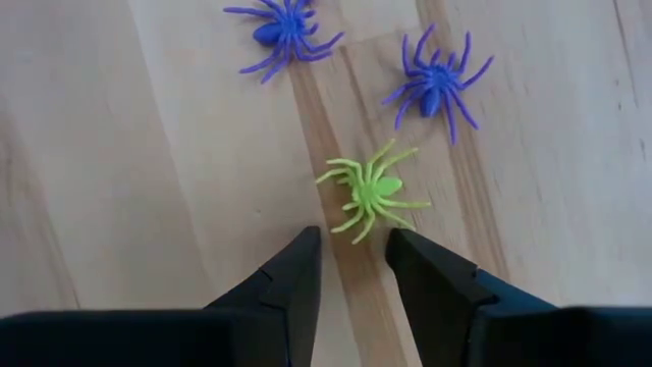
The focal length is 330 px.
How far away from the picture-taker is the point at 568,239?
108 millimetres

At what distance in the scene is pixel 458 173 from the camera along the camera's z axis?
0.10 meters

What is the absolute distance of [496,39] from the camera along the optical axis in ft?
0.33

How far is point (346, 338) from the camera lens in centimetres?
11.1

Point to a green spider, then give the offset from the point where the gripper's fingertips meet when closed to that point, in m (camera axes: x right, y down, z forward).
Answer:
(372, 192), offset (0.002, -0.016, -0.004)

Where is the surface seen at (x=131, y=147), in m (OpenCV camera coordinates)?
(-0.064, -0.012, 0.105)

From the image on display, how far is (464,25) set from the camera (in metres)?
0.10

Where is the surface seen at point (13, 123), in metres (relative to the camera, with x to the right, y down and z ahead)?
(-0.101, -0.019, 0.104)

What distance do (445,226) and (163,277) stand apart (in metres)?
0.09

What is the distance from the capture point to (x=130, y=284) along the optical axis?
0.359ft

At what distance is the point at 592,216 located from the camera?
0.11 metres

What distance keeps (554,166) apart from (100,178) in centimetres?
14.6

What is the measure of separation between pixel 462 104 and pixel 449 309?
63mm

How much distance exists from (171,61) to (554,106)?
0.12 m

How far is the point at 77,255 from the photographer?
108 mm
